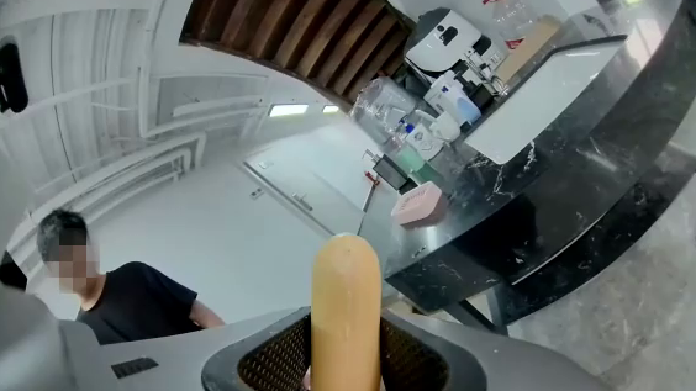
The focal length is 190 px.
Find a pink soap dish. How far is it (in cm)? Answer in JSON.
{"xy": [418, 204], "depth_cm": 38.1}
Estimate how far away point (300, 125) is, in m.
3.919
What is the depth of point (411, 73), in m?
1.579
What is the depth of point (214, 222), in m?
1.655
